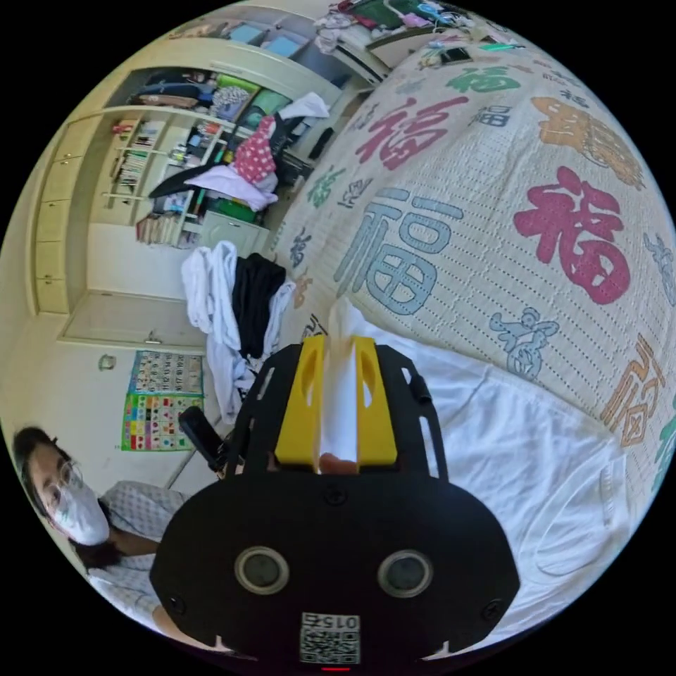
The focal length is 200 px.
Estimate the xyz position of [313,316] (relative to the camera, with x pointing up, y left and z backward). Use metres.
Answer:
(0.039, 0.033, -0.294)

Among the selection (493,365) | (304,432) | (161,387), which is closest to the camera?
(304,432)

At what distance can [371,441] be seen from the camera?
64 mm

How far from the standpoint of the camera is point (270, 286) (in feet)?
1.07

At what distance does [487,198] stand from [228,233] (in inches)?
79.32

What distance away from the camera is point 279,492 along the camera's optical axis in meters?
0.04

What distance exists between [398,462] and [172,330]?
2439 millimetres

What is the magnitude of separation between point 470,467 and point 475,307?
0.13m

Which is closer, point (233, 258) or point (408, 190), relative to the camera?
point (408, 190)

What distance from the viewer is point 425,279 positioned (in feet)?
0.57

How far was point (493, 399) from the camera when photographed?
115mm

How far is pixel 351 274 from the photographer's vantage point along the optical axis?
0.24 m

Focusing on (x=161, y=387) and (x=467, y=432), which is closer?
(x=467, y=432)

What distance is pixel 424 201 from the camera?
170 millimetres

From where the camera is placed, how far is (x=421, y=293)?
0.18 meters

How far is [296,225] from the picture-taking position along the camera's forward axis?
1.268 feet

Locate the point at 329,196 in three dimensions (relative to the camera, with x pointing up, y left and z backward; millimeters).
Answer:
(270, 12, -310)

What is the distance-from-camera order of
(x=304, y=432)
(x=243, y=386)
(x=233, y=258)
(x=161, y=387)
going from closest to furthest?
1. (x=304, y=432)
2. (x=233, y=258)
3. (x=243, y=386)
4. (x=161, y=387)

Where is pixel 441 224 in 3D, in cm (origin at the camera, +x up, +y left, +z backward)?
(11.8, -10.6, -16.0)

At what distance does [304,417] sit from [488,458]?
5.83 inches

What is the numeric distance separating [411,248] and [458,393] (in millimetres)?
148

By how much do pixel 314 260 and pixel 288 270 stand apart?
0.09 metres

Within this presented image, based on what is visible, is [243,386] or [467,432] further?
[243,386]
